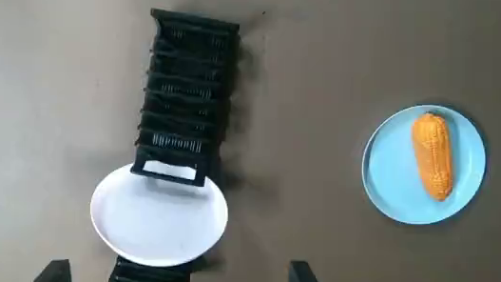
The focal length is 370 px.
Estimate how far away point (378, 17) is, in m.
0.540
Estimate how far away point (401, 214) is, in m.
0.572
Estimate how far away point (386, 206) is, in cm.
57.2
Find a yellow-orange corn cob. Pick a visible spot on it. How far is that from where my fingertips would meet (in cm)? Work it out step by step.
Where the fingertips would meet: at (182, 264), depth ~ 15.6 cm
Yellow-orange corn cob: at (431, 130), depth ~ 52.7 cm
Ahead = object depth - fingertip depth = 52.7 - 15.6 = 37.1 cm
Right of the fingertips ~ 33.8 cm
Down from the fingertips ~ -6.0 cm
Total distance = sqrt(ahead**2 + right**2 + down**2) = sqrt(37.1**2 + 33.8**2 + (-6.0)**2) = 50.5 cm
